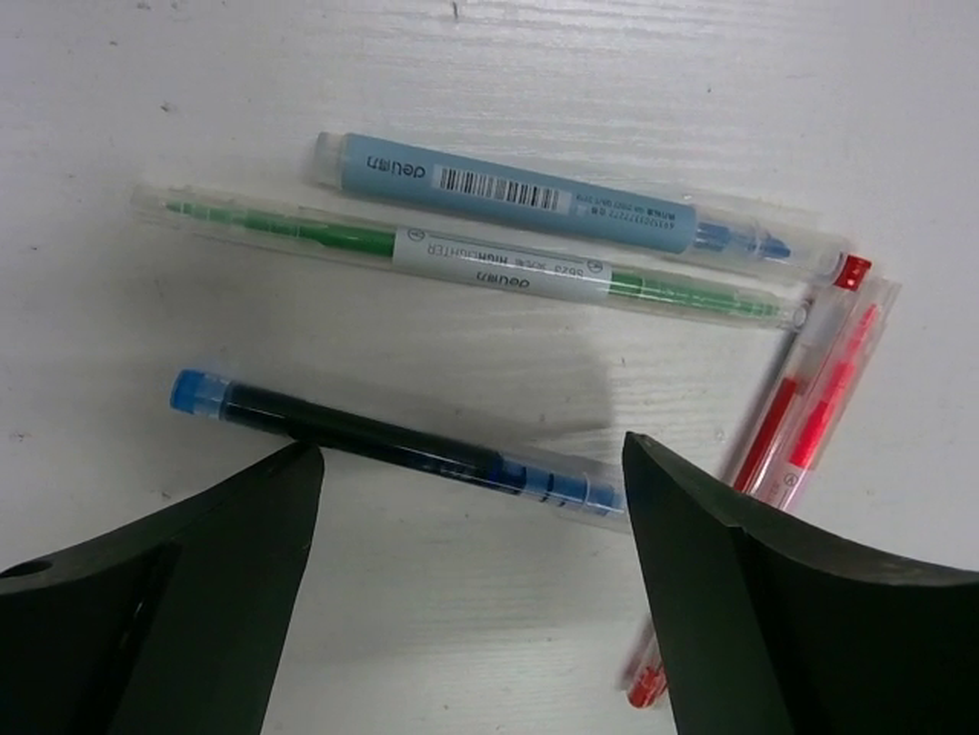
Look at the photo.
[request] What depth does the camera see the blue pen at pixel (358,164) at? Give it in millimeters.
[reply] Approx. 120 millimeters.
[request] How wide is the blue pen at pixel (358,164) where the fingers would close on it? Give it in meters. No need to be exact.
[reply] Approx. 0.01 meters.
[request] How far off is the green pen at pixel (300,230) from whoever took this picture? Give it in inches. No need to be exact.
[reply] Approx. 5 inches.
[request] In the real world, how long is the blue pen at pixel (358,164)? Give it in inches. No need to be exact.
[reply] Approx. 5 inches.
